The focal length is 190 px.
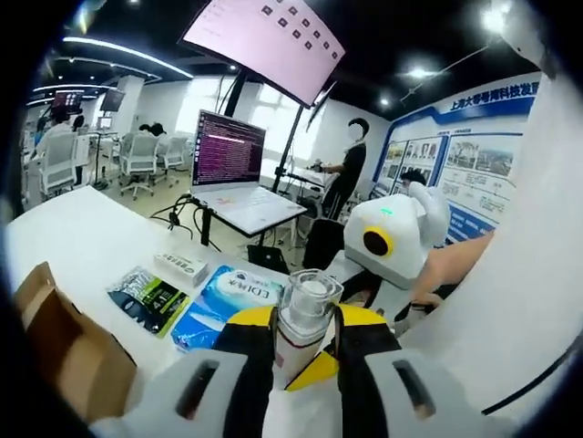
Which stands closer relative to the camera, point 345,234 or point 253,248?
point 345,234

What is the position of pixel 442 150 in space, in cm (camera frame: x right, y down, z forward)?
(164.6, -84.9, 171.4)

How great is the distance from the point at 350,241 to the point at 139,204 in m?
2.822

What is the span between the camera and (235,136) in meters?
0.583

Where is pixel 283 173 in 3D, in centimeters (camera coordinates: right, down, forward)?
(-14.3, -35.7, 139.3)

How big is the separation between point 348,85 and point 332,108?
29.59 inches

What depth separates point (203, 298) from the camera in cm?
26.2

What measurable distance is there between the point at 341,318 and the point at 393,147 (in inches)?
156.41

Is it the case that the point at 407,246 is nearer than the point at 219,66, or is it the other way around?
the point at 407,246

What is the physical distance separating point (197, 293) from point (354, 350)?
1.179 ft

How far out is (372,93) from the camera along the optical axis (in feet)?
9.902

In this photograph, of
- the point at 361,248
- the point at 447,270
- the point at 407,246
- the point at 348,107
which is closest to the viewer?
the point at 407,246

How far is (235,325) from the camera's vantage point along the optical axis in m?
0.079

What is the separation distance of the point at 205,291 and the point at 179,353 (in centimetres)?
12.0

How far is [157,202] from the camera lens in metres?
2.137

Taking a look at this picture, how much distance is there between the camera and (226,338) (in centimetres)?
6.8

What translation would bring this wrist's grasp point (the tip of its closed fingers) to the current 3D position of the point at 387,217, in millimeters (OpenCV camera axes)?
(64, -54, 5)

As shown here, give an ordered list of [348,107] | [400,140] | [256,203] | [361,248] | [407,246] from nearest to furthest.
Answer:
[407,246], [361,248], [256,203], [400,140], [348,107]

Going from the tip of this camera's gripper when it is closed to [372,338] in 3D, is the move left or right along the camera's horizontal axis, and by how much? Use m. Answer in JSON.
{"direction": "right", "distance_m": 0.034}

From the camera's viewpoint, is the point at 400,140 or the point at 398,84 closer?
the point at 398,84

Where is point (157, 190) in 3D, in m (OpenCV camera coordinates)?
(-2.387, -0.520, 2.448)

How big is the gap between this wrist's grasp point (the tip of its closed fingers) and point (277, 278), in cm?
35.1

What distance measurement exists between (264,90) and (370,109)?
2.538m

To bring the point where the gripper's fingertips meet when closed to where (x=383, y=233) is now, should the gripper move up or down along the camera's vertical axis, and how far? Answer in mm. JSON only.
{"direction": "up", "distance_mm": 43}

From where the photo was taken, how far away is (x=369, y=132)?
3865 mm

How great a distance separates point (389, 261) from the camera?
0.449 feet

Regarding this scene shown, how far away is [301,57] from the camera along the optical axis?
51.0 cm
